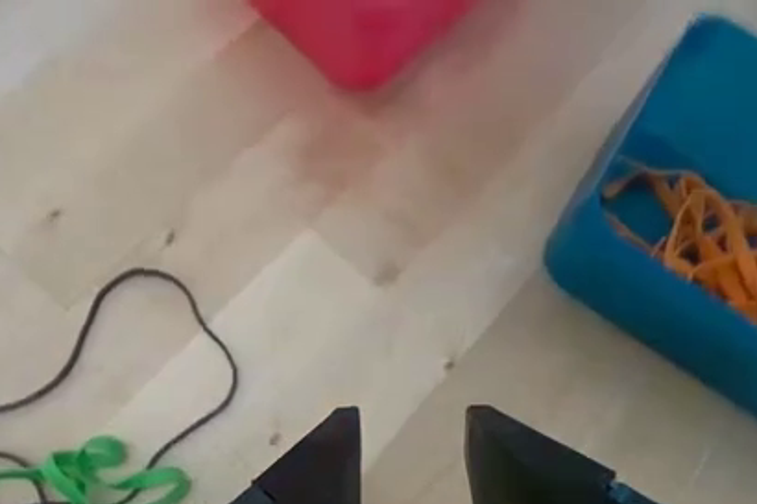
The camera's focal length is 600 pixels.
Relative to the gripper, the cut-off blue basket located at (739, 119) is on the right.
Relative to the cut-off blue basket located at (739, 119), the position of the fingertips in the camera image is lower.
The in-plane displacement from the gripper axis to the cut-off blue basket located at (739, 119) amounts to 0.18 meters right and 0.06 meters up.
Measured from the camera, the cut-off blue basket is 0.29 meters away.
